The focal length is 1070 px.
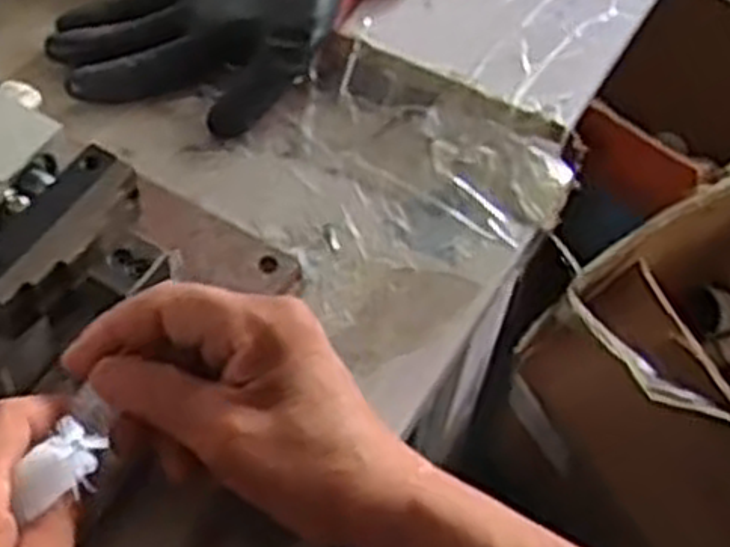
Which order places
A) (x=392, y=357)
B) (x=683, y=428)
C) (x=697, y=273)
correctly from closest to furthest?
1. (x=392, y=357)
2. (x=683, y=428)
3. (x=697, y=273)

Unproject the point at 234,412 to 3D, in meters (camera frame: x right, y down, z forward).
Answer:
(-0.049, 0.051, 0.397)

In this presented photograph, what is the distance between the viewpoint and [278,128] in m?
0.588

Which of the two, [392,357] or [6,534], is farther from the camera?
[392,357]

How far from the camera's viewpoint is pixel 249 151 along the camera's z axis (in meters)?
0.580

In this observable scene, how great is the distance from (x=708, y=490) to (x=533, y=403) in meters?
0.221

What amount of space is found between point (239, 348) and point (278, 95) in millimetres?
227

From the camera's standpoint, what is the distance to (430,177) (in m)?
0.572

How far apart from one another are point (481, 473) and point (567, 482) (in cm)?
10.8

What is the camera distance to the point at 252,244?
52.6 cm

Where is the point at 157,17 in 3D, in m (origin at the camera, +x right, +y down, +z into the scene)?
(-0.120, -0.149, 0.601)

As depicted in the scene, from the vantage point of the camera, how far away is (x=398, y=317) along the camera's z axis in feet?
1.738

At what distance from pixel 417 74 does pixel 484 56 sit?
4.0 cm

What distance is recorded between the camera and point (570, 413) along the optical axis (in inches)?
40.72

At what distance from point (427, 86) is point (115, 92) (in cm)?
17.5

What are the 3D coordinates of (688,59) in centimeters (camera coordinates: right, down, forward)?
(40.4, -27.4, 141.4)

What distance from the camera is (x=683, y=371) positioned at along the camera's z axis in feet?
3.181

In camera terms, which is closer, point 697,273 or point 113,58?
point 113,58

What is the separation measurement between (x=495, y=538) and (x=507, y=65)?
28.3 cm

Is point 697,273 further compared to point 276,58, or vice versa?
point 697,273

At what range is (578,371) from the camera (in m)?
1.019

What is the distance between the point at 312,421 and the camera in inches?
15.87

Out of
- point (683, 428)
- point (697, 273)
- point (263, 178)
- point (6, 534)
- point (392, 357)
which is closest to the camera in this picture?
point (6, 534)
